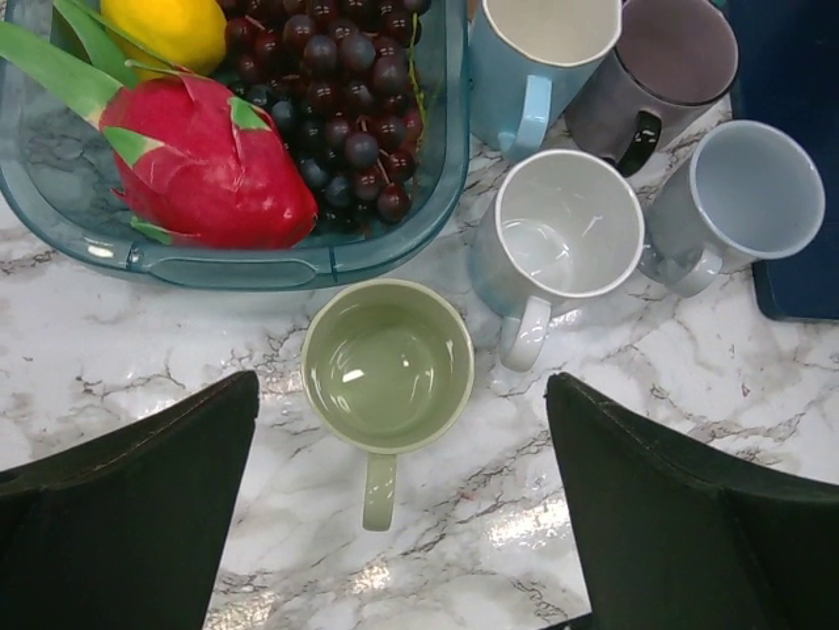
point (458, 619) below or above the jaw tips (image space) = below
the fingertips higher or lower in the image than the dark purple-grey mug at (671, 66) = lower
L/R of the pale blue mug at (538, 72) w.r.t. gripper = right
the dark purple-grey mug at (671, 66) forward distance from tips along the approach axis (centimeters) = 29.9
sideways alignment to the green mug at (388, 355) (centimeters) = left by 1.6
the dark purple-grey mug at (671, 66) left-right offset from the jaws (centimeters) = right by 18.8
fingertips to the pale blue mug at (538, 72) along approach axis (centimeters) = 20.6
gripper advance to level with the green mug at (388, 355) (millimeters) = 121
